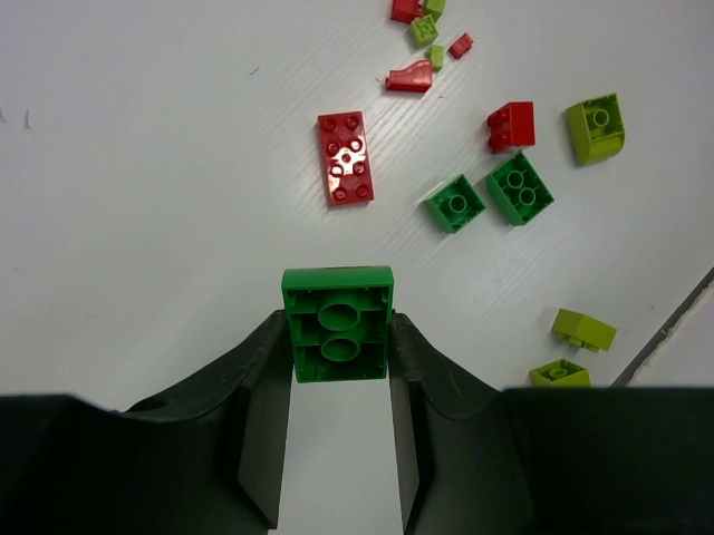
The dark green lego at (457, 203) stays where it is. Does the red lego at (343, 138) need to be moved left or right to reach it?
right
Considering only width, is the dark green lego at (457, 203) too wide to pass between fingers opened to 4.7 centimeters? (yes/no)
no
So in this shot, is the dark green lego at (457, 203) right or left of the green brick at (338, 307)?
right
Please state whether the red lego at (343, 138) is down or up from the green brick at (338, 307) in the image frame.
up
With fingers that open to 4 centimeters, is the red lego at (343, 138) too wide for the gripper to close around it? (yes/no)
no
